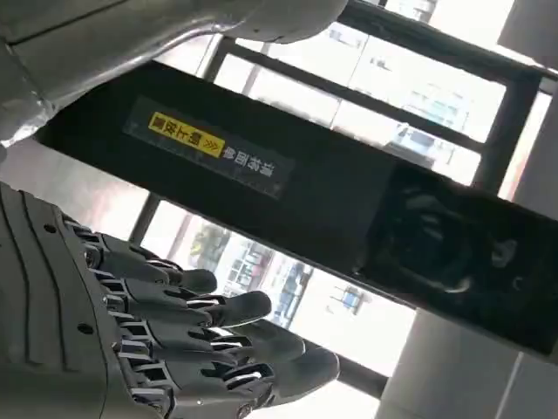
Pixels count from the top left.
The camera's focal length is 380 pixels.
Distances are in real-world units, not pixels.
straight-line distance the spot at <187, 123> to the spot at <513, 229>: 379 mm
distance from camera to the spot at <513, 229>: 421 mm
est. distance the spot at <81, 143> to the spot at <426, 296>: 428 mm
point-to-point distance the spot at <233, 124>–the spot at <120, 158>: 137 mm
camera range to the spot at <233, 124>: 432 mm
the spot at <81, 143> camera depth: 429 mm
